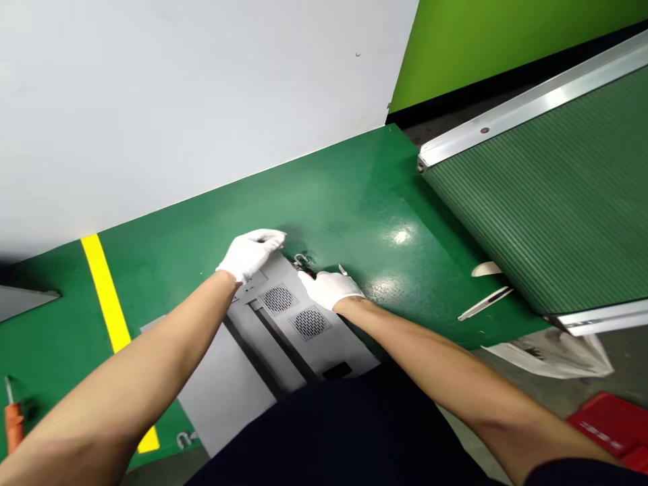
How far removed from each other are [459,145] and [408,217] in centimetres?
20.8

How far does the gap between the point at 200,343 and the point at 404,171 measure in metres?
0.621

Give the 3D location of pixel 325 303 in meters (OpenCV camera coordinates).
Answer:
(0.003, 0.148, 0.395)

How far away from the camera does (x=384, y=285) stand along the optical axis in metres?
0.497

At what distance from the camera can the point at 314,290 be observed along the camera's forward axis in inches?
16.34

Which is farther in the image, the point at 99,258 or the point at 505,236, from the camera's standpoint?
the point at 99,258

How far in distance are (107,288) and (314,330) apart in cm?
58.8

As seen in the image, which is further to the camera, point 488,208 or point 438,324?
point 438,324

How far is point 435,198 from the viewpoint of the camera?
0.530 m

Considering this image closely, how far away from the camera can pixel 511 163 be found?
38.0 centimetres

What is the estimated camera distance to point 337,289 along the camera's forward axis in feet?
1.312

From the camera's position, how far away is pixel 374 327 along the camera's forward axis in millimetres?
331

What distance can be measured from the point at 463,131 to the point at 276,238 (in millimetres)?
422

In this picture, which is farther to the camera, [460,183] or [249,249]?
[460,183]

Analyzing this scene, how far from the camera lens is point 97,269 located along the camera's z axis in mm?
589

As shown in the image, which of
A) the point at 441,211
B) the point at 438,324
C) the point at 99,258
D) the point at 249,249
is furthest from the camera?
the point at 99,258

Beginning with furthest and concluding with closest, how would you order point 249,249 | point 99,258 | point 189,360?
point 99,258, point 249,249, point 189,360

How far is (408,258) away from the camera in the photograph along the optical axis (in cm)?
50.5

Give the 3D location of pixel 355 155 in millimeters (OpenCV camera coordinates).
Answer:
(84, -309, 579)

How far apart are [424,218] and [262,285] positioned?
17.40 inches

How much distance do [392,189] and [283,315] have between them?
47.6 centimetres

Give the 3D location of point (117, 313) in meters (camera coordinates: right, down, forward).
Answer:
(-0.544, 0.246, 0.553)

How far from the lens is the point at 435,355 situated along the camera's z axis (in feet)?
0.890
